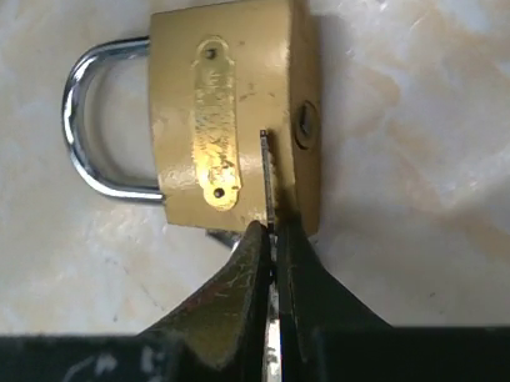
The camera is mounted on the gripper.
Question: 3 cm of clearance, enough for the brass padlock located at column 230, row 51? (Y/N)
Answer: N

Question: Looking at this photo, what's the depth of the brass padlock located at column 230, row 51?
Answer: 148 mm

